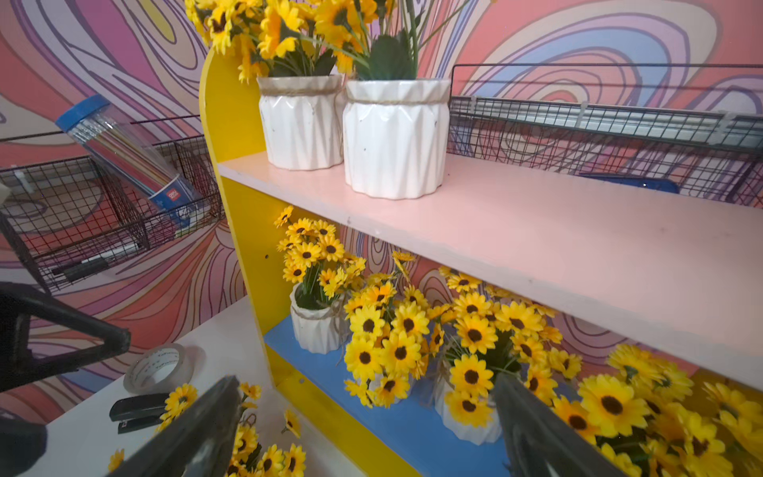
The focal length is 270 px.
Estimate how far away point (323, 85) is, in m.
0.246
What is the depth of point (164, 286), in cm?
57.7
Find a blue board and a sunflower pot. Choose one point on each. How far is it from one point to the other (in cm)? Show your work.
Blue board: at (409, 428), depth ≈ 33.1 cm
Sunflower pot: at (396, 121), depth ≈ 19.4 cm
Difference in the image plane ≈ 30.0 cm
Depth difference = 33.1 − 19.4 = 13.7 cm
Distance = √(difference in the image plane² + depth difference²) = √(30.0² + 13.7²) = 33.0 cm
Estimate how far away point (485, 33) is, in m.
0.420
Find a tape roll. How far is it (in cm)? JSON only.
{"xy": [163, 370], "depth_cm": 53.8}
